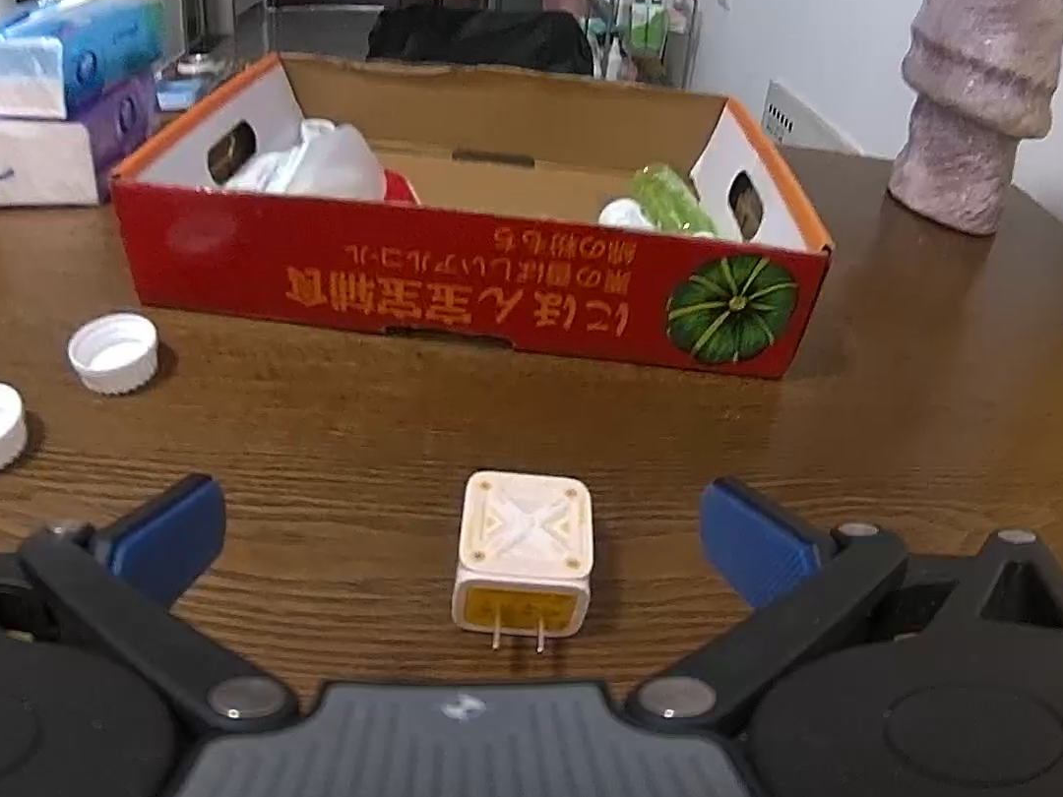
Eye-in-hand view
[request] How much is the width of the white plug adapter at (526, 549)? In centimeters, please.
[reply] 4.0 cm
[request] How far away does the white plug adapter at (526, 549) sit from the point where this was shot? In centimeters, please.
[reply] 20.9 cm
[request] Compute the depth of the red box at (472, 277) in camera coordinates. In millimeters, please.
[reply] 319 mm
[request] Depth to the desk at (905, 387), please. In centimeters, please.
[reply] 33.2 cm
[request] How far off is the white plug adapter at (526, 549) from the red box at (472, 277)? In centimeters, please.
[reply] 14.0 cm
